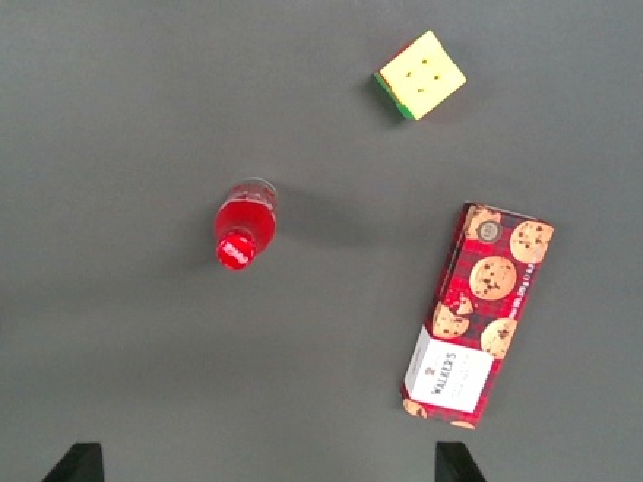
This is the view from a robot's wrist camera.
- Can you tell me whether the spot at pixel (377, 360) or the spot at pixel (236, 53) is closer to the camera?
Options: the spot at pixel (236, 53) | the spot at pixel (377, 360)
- the spot at pixel (236, 53)
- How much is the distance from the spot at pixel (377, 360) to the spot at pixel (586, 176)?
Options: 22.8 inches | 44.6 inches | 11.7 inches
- 11.7 inches
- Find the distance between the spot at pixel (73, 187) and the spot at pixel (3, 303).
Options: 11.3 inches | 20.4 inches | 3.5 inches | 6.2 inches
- 6.2 inches
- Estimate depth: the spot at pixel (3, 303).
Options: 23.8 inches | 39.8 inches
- 23.8 inches
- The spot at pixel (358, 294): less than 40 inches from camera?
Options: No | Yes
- Yes
